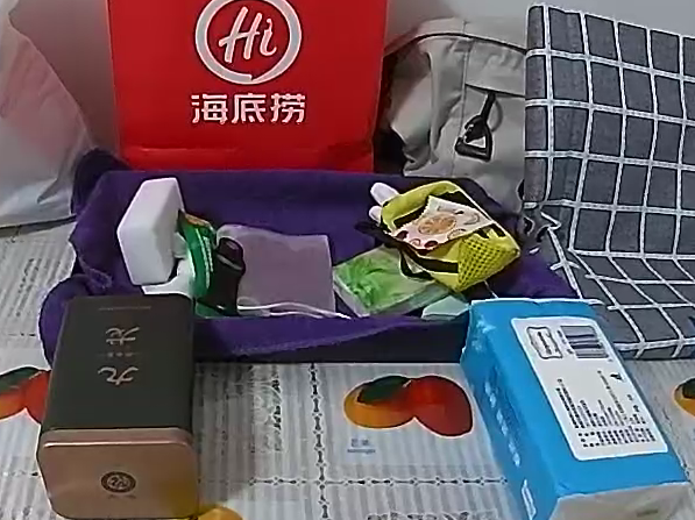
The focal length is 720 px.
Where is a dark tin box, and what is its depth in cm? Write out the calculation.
Position in the image: (120, 406)
Endpoints: (44, 410), (192, 405)
Apparent size = sqrt((192 - 44)^2 + (410 - 405)^2) = 148 px
Physical size ≈ 7.7 cm
Distance = focal length * physical size / apparent size = 720 * 7.7 / 148 = 37.5 cm
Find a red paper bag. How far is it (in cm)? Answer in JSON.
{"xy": [248, 16], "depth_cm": 52.3}
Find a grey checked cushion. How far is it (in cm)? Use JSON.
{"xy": [650, 179], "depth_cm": 56.8}
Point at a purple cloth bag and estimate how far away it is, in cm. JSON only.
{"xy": [300, 330], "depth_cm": 45.1}
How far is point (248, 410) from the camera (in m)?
0.44
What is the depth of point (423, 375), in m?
0.47
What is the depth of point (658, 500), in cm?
35.1
